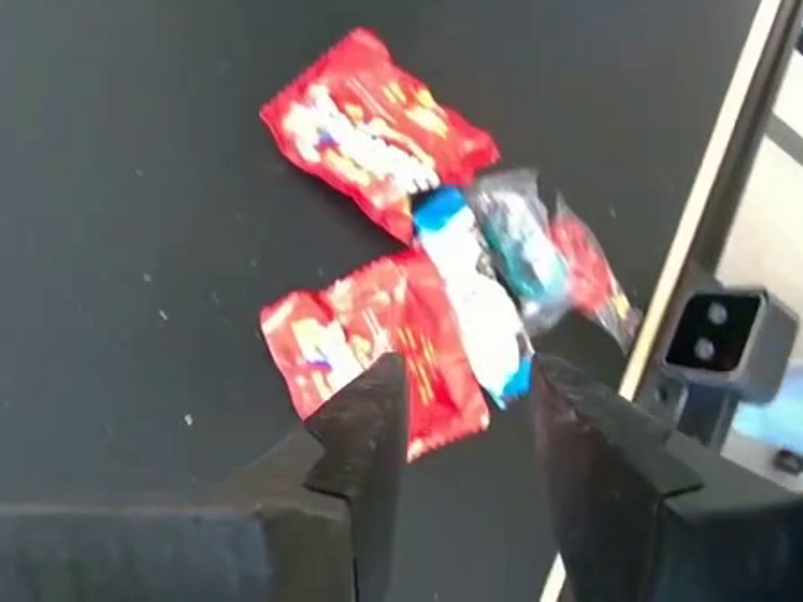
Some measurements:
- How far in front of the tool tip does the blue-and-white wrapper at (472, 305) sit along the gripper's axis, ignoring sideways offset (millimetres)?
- 126 mm.
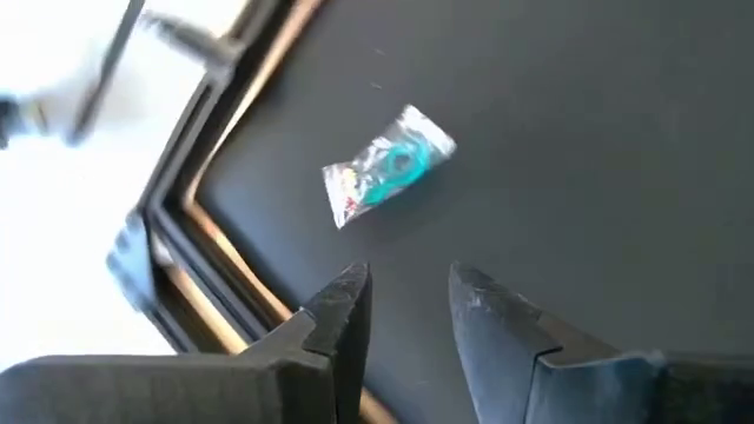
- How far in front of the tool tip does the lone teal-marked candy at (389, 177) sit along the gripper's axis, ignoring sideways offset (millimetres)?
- 104 mm.
